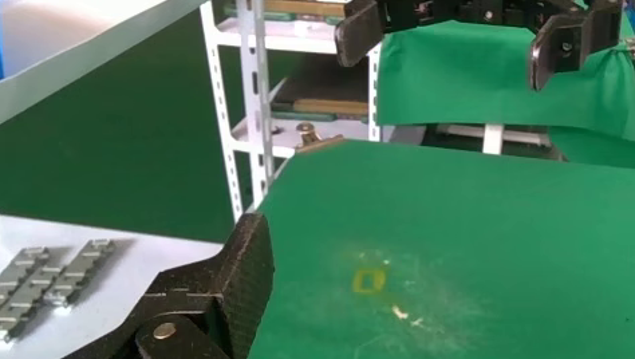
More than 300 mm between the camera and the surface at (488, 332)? Yes
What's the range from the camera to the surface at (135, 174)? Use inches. 87.2 in
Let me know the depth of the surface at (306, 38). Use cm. 146.2 cm
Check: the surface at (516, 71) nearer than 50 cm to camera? No
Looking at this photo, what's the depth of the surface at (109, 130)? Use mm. 2493 mm
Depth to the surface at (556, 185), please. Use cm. 70.2 cm
